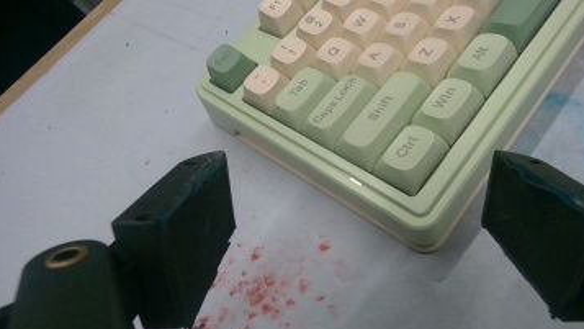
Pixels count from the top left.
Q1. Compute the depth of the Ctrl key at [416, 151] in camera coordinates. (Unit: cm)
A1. around 12.0 cm

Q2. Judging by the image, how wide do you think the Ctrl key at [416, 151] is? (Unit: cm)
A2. around 1.6 cm

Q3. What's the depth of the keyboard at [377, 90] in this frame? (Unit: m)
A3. around 0.142 m

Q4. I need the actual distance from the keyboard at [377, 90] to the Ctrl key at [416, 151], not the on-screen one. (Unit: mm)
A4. around 37 mm

